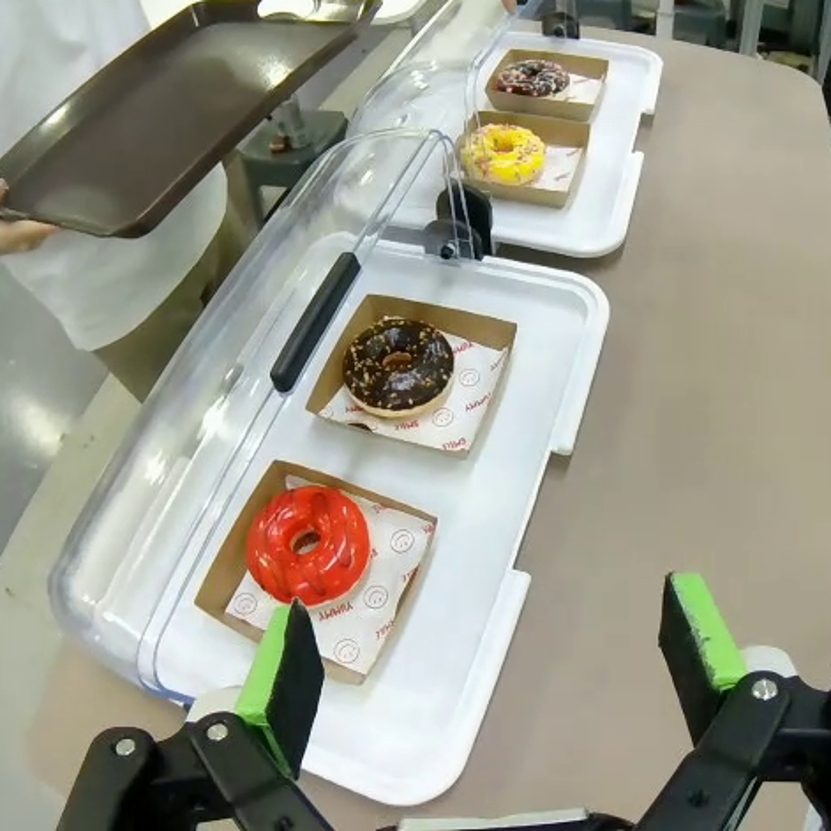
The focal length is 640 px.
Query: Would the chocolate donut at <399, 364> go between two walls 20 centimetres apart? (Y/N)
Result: Y
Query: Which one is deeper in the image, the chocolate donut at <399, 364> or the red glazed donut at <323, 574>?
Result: chocolate donut
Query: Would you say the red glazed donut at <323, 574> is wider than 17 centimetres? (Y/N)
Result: N
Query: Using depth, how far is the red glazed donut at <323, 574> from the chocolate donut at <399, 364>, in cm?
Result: 18.6
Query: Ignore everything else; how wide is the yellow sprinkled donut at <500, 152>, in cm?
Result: 8.8
